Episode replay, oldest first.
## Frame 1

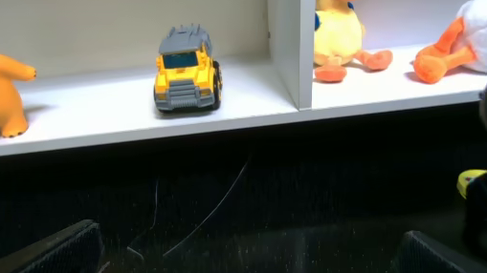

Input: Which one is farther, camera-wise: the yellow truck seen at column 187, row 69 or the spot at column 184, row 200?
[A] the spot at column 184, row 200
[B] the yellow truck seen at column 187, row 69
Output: [A] the spot at column 184, row 200
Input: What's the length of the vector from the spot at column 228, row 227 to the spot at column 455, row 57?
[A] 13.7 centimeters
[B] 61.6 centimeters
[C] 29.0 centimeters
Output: [C] 29.0 centimeters
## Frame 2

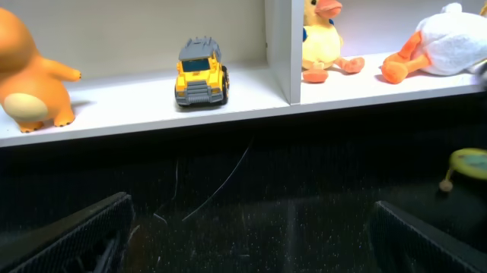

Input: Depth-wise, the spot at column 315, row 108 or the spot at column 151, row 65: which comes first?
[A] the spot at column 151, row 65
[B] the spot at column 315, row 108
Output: [B] the spot at column 315, row 108
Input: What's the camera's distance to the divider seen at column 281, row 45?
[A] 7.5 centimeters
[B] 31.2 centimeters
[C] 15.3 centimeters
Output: [B] 31.2 centimeters
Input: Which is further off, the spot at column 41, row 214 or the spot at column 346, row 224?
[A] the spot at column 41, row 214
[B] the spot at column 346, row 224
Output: [A] the spot at column 41, row 214
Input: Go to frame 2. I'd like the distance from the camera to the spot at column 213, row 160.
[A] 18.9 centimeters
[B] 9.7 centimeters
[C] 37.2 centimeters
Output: [C] 37.2 centimeters
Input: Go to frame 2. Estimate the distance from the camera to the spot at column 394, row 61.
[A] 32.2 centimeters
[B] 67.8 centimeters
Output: [A] 32.2 centimeters
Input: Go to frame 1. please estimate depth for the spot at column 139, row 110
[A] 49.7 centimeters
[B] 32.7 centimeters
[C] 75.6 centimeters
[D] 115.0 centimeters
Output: [B] 32.7 centimeters
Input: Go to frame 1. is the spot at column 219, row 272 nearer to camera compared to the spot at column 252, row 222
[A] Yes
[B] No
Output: [A] Yes
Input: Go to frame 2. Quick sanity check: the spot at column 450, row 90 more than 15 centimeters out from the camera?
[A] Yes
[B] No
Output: [A] Yes
